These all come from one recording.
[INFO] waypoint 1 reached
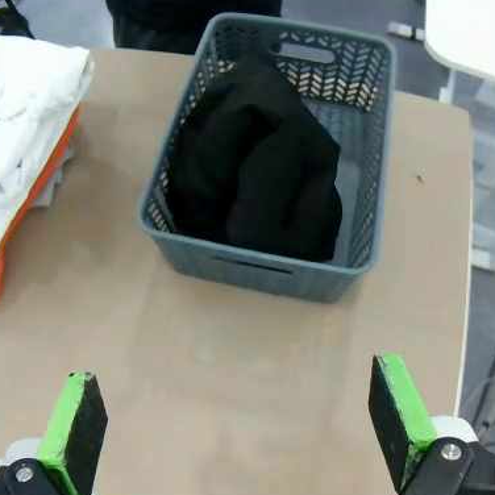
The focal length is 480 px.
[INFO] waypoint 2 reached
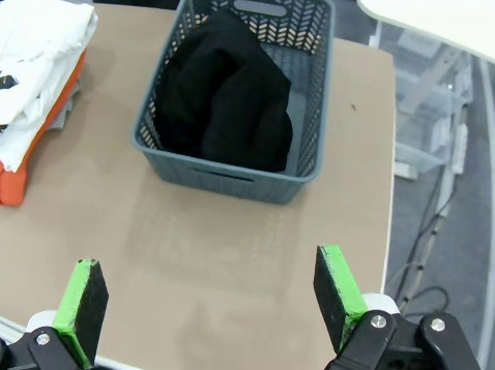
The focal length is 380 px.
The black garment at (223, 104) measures 164 mm across.
